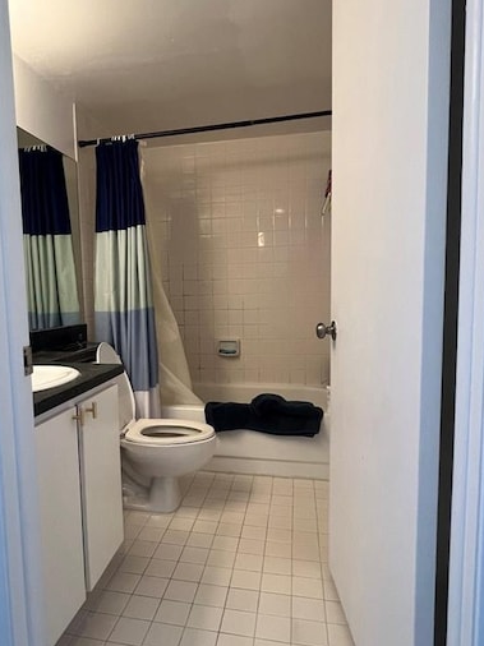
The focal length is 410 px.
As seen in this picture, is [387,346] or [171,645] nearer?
[387,346]

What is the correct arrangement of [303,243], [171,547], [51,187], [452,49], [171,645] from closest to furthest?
1. [452,49]
2. [171,645]
3. [171,547]
4. [51,187]
5. [303,243]

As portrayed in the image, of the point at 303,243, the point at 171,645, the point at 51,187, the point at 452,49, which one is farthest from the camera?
the point at 303,243

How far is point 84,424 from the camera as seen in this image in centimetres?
117

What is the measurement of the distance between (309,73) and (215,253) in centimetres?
137

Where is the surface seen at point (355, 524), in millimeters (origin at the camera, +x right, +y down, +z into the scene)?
(297, 553, 1146)

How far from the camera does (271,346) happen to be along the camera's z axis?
3.24 m

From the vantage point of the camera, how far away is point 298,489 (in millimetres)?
2285

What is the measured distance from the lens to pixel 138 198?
2.31 metres

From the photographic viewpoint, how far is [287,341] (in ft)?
10.6

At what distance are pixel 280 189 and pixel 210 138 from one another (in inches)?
25.1

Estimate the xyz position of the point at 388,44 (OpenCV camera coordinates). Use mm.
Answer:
(284, -560, 888)

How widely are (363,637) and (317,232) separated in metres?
2.55

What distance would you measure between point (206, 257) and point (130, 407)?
1512 millimetres

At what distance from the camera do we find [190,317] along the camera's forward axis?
3262mm

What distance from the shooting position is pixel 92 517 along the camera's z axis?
47.8 inches

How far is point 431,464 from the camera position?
0.76m

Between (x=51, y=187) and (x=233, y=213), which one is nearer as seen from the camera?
(x=51, y=187)

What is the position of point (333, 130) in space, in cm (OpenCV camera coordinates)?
(27, -59, 134)

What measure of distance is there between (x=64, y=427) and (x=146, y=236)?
1481mm

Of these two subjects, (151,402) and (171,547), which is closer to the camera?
(171,547)

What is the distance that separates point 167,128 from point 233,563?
103 inches

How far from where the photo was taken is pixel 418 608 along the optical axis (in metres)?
0.78
